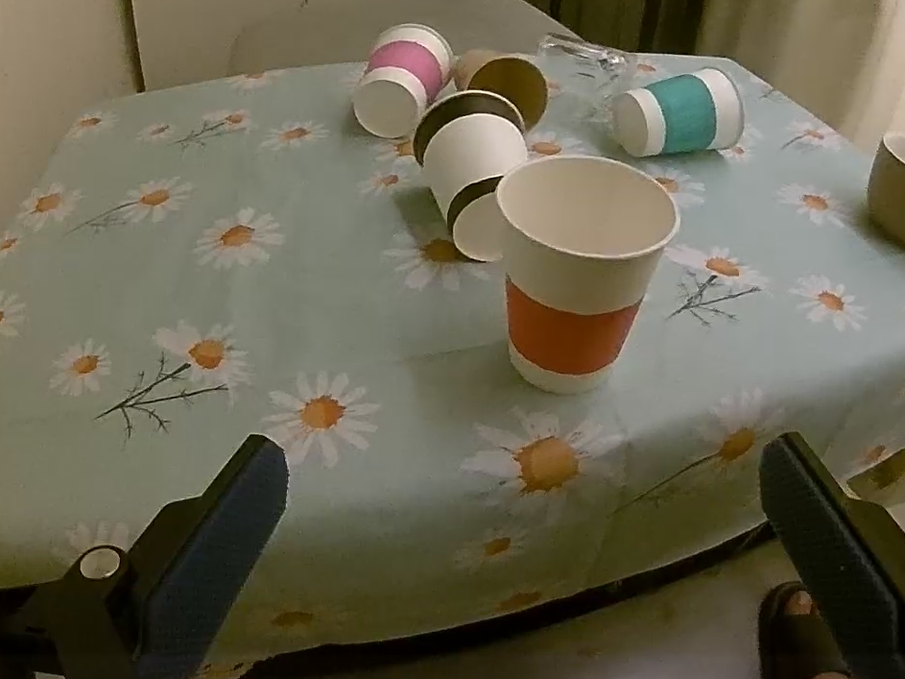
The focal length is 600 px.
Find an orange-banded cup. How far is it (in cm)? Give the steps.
Location: (590, 229)
Edge pixels: (582, 156), (603, 381)
Apparent size = √((603 − 582)² + (381 − 156)²) = 226 px
Actual size ≈ 10.3 cm
Distance from the camera = focal length × actual size ÷ apparent size = 600 × 10.3 ÷ 226 = 27.3 cm
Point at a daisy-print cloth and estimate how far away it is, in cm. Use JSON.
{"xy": [217, 263], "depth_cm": 32.2}
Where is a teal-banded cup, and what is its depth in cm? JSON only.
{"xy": [680, 111], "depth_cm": 43.6}
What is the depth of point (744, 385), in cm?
28.5
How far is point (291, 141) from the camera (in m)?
0.443
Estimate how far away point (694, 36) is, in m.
1.294
